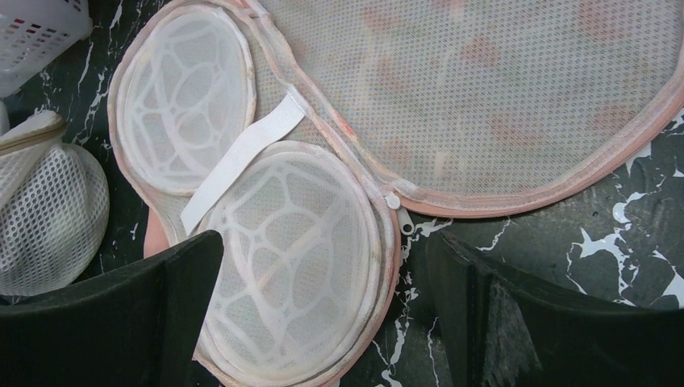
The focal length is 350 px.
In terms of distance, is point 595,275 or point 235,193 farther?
point 235,193

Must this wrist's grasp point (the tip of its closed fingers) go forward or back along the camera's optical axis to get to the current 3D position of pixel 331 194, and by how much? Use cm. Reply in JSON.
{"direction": "forward", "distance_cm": 6.6}

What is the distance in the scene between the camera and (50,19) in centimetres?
35.7

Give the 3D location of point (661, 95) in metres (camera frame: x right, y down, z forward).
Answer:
(0.147, -0.047, 0.160)

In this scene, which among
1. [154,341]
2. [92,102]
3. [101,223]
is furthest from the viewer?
[92,102]

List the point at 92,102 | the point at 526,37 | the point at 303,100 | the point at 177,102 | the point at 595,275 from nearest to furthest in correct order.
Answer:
the point at 595,275
the point at 526,37
the point at 303,100
the point at 177,102
the point at 92,102

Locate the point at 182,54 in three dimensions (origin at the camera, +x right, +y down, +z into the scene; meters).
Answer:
(-0.136, -0.122, 0.296)

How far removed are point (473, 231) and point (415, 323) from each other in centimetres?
6.2

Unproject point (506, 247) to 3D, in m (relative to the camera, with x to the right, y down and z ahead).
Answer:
(0.087, 0.027, 0.186)

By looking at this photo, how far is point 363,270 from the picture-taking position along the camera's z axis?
18.5cm

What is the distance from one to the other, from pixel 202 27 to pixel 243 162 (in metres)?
0.124

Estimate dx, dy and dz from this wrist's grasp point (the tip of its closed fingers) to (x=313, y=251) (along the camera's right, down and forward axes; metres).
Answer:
(-0.011, 0.018, 0.077)

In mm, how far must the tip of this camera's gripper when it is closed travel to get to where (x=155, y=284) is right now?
71

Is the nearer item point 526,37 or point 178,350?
point 178,350

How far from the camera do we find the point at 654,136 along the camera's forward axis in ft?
0.515

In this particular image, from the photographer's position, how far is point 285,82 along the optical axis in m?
0.238

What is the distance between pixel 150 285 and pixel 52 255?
0.966ft

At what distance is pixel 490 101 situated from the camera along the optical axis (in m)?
0.199

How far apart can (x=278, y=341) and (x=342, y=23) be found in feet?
0.721

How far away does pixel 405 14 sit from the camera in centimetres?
22.8

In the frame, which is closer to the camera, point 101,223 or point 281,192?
point 281,192

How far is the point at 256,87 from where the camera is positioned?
0.825 ft

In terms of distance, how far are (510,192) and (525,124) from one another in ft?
0.126

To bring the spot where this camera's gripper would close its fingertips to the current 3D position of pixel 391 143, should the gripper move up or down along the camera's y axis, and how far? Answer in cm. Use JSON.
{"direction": "up", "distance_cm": 5.1}

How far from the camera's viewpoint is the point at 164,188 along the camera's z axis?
0.281 m

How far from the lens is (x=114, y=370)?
0.246 ft

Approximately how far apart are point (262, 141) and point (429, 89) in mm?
115
